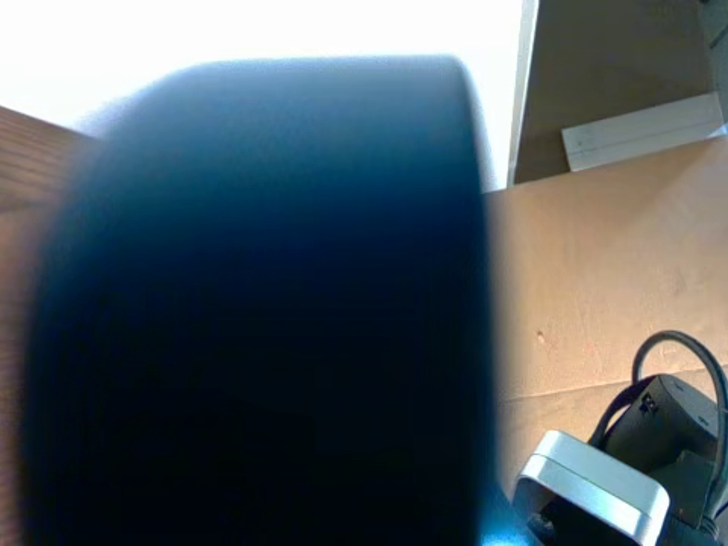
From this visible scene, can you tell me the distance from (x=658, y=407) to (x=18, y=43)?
394mm

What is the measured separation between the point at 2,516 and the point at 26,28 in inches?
10.68

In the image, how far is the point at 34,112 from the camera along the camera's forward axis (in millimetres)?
373

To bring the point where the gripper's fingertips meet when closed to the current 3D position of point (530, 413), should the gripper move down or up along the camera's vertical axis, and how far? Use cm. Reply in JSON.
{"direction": "down", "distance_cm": 22.9}

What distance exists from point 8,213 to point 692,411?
0.420 metres

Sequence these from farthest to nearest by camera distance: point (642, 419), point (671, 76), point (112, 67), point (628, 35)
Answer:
1. point (671, 76)
2. point (628, 35)
3. point (112, 67)
4. point (642, 419)

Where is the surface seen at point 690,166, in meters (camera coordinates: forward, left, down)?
(0.815, -0.580, -0.190)

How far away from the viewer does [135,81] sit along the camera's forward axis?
356 mm

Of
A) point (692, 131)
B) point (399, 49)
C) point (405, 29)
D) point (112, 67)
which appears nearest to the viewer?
point (112, 67)

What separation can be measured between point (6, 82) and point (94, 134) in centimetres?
9.5

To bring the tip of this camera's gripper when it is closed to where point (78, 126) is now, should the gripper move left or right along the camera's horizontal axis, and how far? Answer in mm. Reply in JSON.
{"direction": "left", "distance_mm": 231}

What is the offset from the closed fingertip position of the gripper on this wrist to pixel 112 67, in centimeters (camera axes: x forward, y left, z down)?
(24.0, 17.0, -16.6)

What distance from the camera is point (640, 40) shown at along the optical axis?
0.743 m

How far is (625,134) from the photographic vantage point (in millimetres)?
2671

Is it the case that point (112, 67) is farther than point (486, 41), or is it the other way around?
point (486, 41)

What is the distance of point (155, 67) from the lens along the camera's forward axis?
1.121 feet

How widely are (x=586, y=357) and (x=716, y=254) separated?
29.1 centimetres

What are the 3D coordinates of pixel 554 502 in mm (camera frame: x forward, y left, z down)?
(154, -62, 75)

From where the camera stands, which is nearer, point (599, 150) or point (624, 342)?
point (624, 342)

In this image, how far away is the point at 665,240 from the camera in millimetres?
826

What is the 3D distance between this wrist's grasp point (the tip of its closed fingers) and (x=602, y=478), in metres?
0.097

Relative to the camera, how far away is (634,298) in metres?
0.841

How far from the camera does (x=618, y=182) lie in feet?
2.791

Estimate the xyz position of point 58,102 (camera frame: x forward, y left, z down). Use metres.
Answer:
(0.366, 0.212, -0.119)

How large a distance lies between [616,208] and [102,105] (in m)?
0.801

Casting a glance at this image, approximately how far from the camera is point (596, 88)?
829 mm

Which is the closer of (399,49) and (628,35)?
(399,49)
